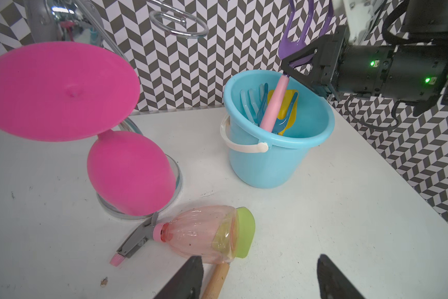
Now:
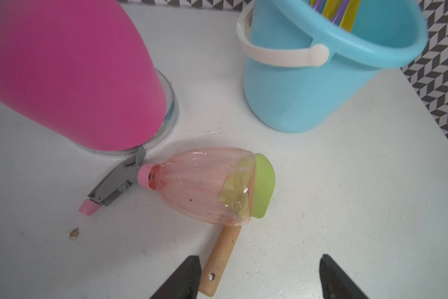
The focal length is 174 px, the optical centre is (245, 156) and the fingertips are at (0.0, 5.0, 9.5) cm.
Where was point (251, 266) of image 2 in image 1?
out of view
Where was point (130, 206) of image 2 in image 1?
[145, 257]
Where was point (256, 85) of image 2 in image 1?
[235, 160]
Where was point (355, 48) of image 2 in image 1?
[281, 142]
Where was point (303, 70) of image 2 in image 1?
[259, 153]
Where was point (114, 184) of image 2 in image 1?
[136, 240]
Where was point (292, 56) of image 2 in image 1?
[249, 148]
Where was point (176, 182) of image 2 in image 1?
[180, 235]
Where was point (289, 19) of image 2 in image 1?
[244, 130]
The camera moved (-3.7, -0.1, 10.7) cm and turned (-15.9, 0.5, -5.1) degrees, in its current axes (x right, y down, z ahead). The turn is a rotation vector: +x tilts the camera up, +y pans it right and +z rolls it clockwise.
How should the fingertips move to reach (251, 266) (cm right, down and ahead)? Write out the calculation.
Match in image 1: out of view, so can't triangulate
Depth ≈ 23.2 cm
Right of the camera ≈ 0.9 cm
Down from the camera ≈ 13.8 cm
Offset = (right, down, depth) - fingertips = (0.9, 13.8, 23.2) - (0.0, 5.0, 9.5) = (0.9, 8.8, 13.7) cm
Is that point where the fingertips would close? no
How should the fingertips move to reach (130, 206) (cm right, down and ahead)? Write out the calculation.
Match in image 1: (145, 257)
Lens distortion: small, but non-square pixels can throw off triangulation
Depth ≈ 22.3 cm
Right of the camera ≈ -14.8 cm
Down from the camera ≈ 6.0 cm
Offset = (right, down, depth) - fingertips = (-14.8, 6.0, 22.3) - (0.0, 5.0, 9.5) = (-14.8, 1.0, 12.8) cm
Is that point where the fingertips would close? no
